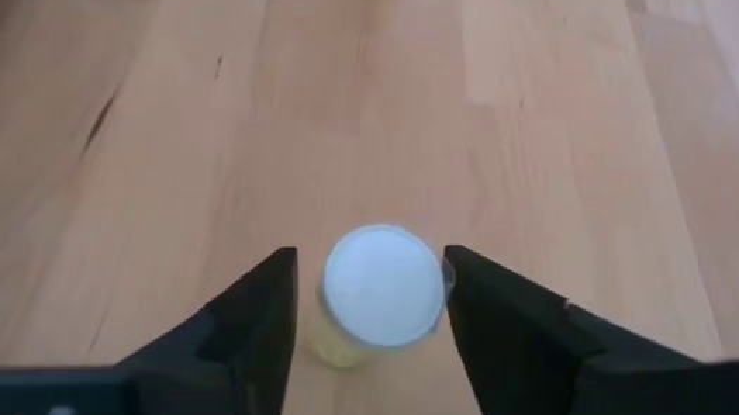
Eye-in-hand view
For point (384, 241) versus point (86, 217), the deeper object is point (86, 217).
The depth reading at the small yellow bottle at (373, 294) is 9.1 cm.
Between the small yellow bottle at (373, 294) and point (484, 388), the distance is 2.8 cm.
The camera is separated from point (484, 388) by 9.2 cm.
